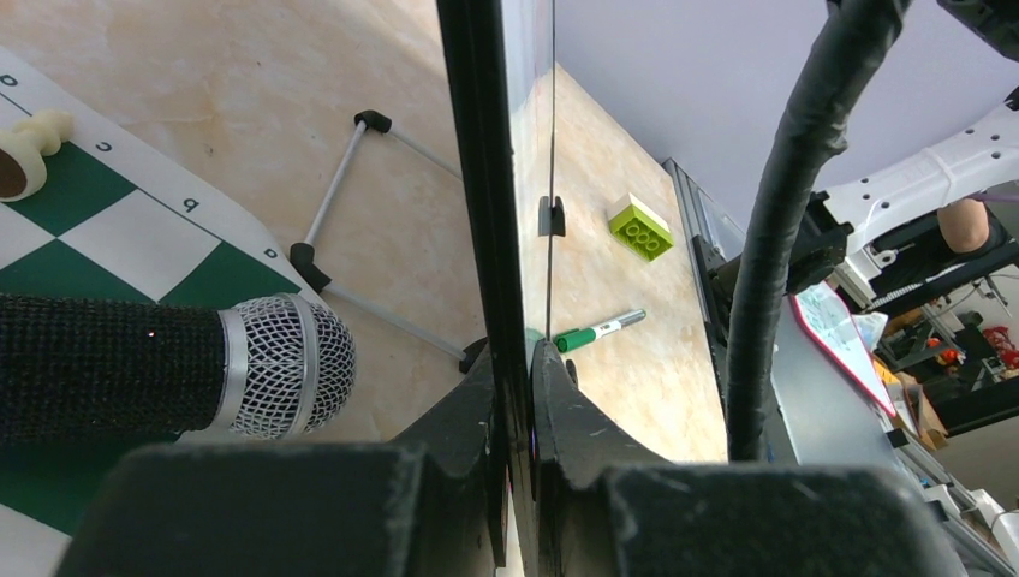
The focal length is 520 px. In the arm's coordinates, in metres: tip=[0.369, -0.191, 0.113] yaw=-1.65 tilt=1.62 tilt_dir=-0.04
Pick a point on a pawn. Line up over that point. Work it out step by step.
Pawn: at (36, 135)
Where the gripper would land: (357, 477)
Offset right in the picture ≈ -0.150 m
Offset up in the picture ≈ 0.073 m
Picture right, in the arm's axes = (cos(yaw), sin(yaw)) = (cos(-1.65), sin(-1.65)) = (-0.079, -0.997)
Picture up, in the arm's axes = (-sin(yaw), cos(yaw)) = (0.997, -0.079)
Move = offset right * picture right + offset up * picture up = -0.150 * (-0.079, -0.997) + 0.073 * (0.997, -0.079) = (0.085, 0.144) m
Target = tip + move = (0.369, -0.191) + (0.085, 0.144) = (0.454, -0.047) m
Distance to move = sqrt(0.085^2 + 0.144^2) = 0.167 m
Lined up to begin with (within 0.02 m)? 0.167 >= 0.02, so no
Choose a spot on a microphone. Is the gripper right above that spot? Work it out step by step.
Microphone: at (121, 369)
Where the gripper would land: (357, 477)
Offset right in the picture ≈ -0.089 m
Offset up in the picture ≈ -0.008 m, ignoring height (the point only appears above the landing spot because of the viewpoint)
Picture right, in the arm's axes = (cos(yaw), sin(yaw)) = (cos(-1.65), sin(-1.65)) = (-0.079, -0.997)
Picture up, in the arm's axes = (-sin(yaw), cos(yaw)) = (0.997, -0.079)
Move = offset right * picture right + offset up * picture up = -0.089 * (-0.079, -0.997) + (-0.008) * (0.997, -0.079) = (-0.001, 0.089) m
Target = tip + move = (0.369, -0.191) + (-0.001, 0.089) = (0.368, -0.102) m
Distance to move = sqrt((-0.001)^2 + 0.089^2) = 0.089 m
Lined up (within 0.02 m)? 0.089 >= 0.02, so no
